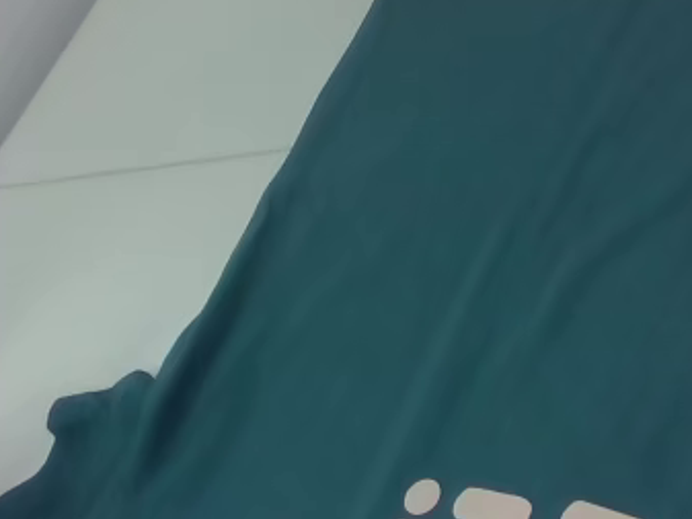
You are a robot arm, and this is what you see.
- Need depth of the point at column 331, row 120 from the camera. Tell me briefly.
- Maybe 60.4 cm.
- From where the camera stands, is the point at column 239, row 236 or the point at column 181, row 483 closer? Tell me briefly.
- Closer: the point at column 181, row 483
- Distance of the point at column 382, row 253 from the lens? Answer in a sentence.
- I'd say 51.3 cm.
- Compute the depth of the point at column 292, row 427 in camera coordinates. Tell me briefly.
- Roughly 47.9 cm from the viewpoint.
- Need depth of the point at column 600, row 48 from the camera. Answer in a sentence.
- I'd estimate 50.6 cm.
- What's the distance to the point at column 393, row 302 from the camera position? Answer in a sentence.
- It's about 48.8 cm away.
